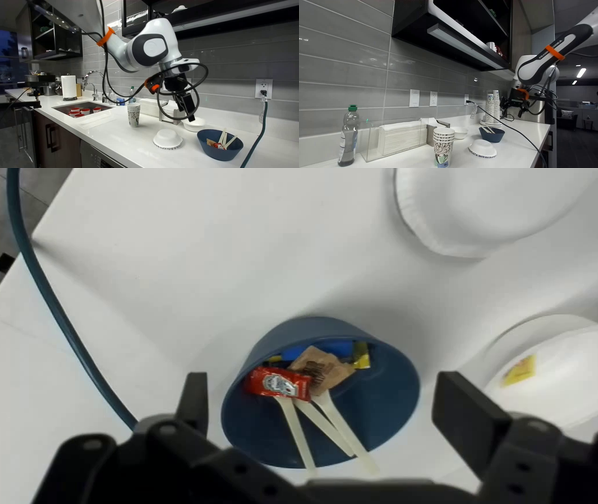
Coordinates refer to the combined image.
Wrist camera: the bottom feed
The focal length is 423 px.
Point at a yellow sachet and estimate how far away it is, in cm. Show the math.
Pixel: (519, 371)
Endpoints: (501, 383), (534, 363)
Size in pixels = √((534 - 501)² + (383 - 363)²) = 39 px
Physical size ≈ 3.8 cm
Distance from the camera = focal length × physical size / size in pixels = 423 × 3.8 / 39 = 41.2 cm
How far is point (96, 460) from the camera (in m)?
0.10
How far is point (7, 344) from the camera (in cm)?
37.7
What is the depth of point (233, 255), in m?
0.34
